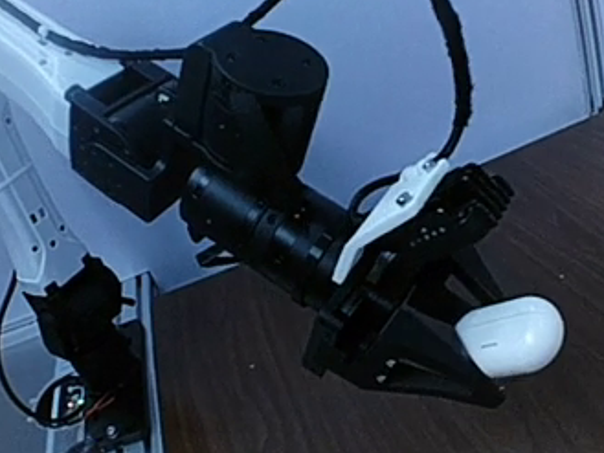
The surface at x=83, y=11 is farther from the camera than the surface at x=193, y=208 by 337 millimeters.
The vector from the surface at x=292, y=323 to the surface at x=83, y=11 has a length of 431 millimeters.
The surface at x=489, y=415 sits 466 millimeters from the camera.
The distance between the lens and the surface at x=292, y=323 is 657 millimeters.
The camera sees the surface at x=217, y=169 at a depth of 325 millimeters.
